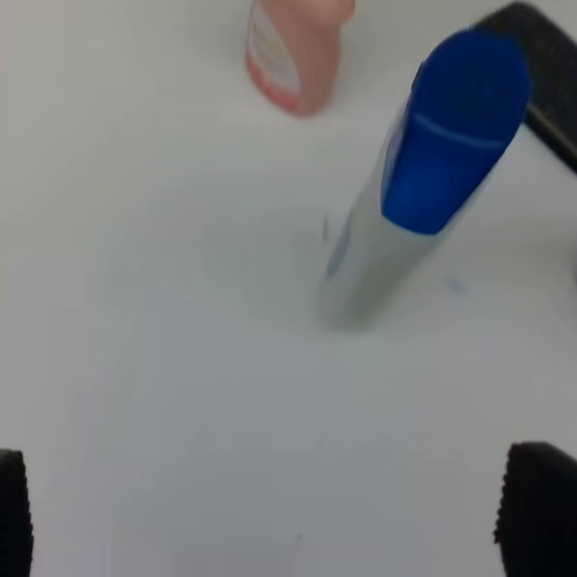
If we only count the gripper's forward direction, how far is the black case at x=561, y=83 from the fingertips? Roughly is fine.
30 centimeters.
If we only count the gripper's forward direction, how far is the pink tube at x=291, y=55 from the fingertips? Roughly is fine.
27 centimeters.
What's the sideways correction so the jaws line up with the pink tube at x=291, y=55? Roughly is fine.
Right: 2 centimeters.
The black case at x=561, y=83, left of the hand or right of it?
Right.
